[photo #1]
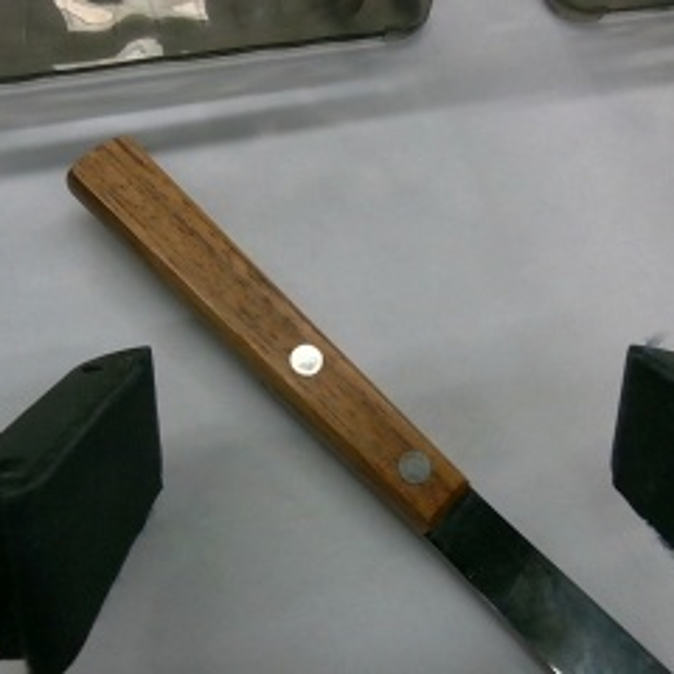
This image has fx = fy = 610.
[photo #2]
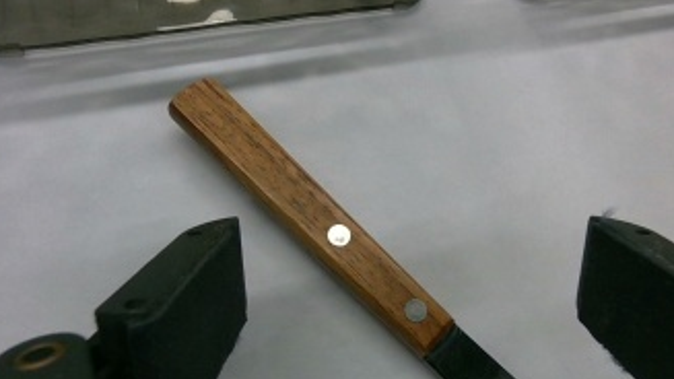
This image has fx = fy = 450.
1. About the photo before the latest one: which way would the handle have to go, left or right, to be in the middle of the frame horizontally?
Right.
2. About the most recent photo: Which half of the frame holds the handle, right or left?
Left.
